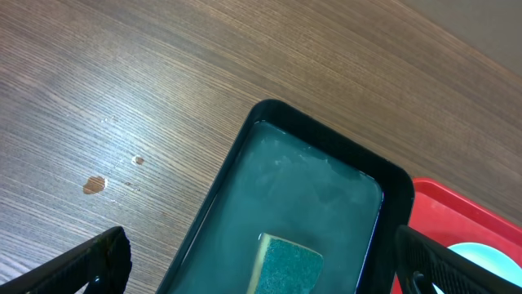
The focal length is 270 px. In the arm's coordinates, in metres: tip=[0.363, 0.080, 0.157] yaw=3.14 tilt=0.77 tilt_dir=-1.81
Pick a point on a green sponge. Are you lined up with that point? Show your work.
Green sponge: pixel (289, 264)
Spot straight below the gripper: (221, 230)
Error right in the image ≈ 0.057 m
Error up in the image ≈ -0.028 m
Image right, in the arm's axes = (cos(yaw), sin(yaw)) = (cos(3.14), sin(3.14)) = (-1.000, 0.002)
Image up, in the arm's axes = (-sin(yaw), cos(yaw)) = (-0.002, -1.000)
Move = error right * image right + error up * image up = 0.057 * (-1.000, 0.002) + (-0.028) * (-0.002, -1.000) = (-0.057, 0.028) m
Target = tip + move = (0.363, 0.080) + (-0.057, 0.028) = (0.306, 0.108) m
Length of the move = sqrt((-0.057)^2 + 0.028^2) = 0.064 m
Lined up (within 0.02 m)? 0.064 >= 0.02, so no
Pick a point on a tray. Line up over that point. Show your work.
Tray: pixel (450, 219)
Spot straight below the gripper: (221, 230)
Error right in the image ≈ 0.271 m
Error up in the image ≈ 0.012 m
Image right, in the arm's axes = (cos(yaw), sin(yaw)) = (cos(3.14), sin(3.14)) = (-1.000, 0.002)
Image up, in the arm's axes = (-sin(yaw), cos(yaw)) = (-0.002, -1.000)
Move = error right * image right + error up * image up = 0.271 * (-1.000, 0.002) + 0.012 * (-0.002, -1.000) = (-0.271, -0.011) m
Target = tip + move = (0.363, 0.080) + (-0.271, -0.011) = (0.092, 0.069) m
Length of the move = sqrt((-0.271)^2 + (-0.011)^2) = 0.271 m
Lined up before the move (within 0.02 m)? 0.271 >= 0.02, so no
